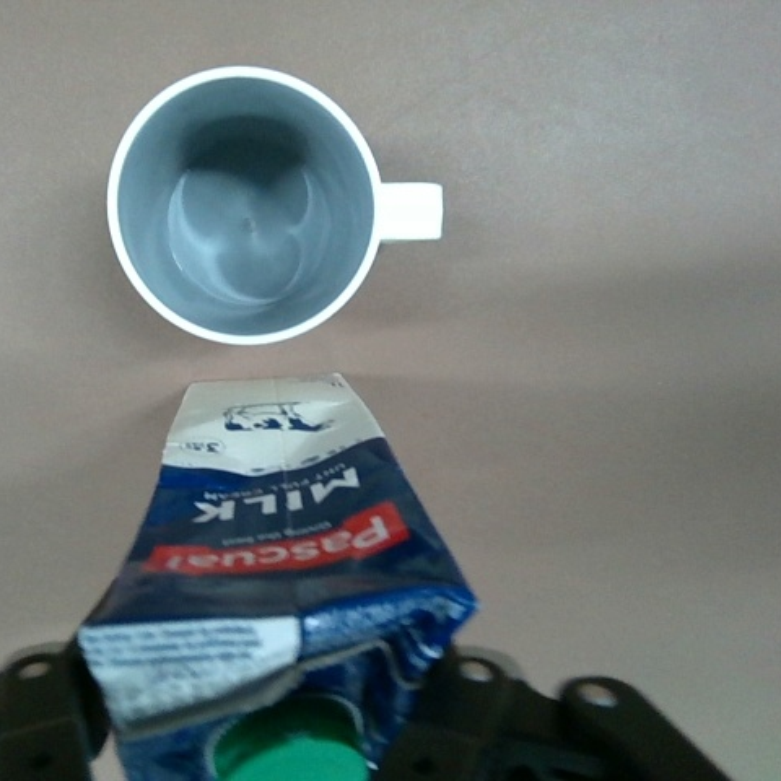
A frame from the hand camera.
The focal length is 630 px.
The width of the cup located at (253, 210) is 82 mm.
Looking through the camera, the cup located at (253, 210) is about 273 mm away.
